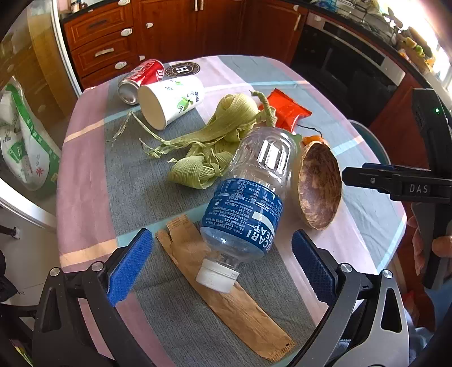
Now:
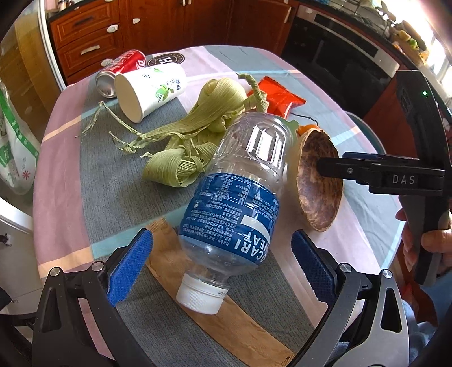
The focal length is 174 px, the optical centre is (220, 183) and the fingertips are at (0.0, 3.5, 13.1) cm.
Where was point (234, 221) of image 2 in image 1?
[246, 216]
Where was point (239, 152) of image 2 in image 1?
[251, 161]
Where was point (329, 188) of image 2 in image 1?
[329, 193]
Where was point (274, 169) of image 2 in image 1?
[279, 176]
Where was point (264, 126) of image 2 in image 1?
[272, 140]
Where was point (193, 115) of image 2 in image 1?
[211, 126]
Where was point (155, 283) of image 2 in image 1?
[176, 270]
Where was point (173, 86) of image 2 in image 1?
[192, 98]
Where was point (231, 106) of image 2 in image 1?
[244, 120]
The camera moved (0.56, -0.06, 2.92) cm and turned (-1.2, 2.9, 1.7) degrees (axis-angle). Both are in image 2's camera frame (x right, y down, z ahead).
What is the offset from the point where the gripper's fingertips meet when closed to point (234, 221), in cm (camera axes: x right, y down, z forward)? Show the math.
Same point in image 1: (246, 216)
Lens distortion: too large to triangulate
Estimated depth ≈ 9.3 cm
Right of the camera = (x − centre x) × depth ÷ focal length = (234 − 220) × 9.3 ÷ 174 = 0.7 cm
Down from the camera = (y − centre y) × depth ÷ focal length = (221 − 183) × 9.3 ÷ 174 = 2.0 cm
From the fingertips = (right, down, depth) − fingertips = (0.7, 2.0, 9.3) − (0.0, 3.5, 13.1) = (0.7, -1.5, -3.8) cm
Is that point where the fingertips would close? no
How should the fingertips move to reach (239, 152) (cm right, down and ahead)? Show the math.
Same point in image 1: (251, 161)
Lens distortion: small
Without the rotation = (251, 161) rotated by (1.2, -2.9, -1.7) degrees = (241, 157)
Parallax in y = 157 − 152 = 5 px, too small to triangulate
Estimated depth ≈ 11.8 cm
Right of the camera = (x − centre x) × depth ÷ focal length = (239 − 220) × 11.8 ÷ 174 = 1.3 cm
Down from the camera = (y − centre y) × depth ÷ focal length = (152 − 183) × 11.8 ÷ 174 = -2.1 cm
From the fingertips = (right, down, depth) − fingertips = (1.3, -2.1, 11.8) − (0.0, 3.5, 13.1) = (1.3, -5.6, -1.3) cm
Is that point where the fingertips would close? no
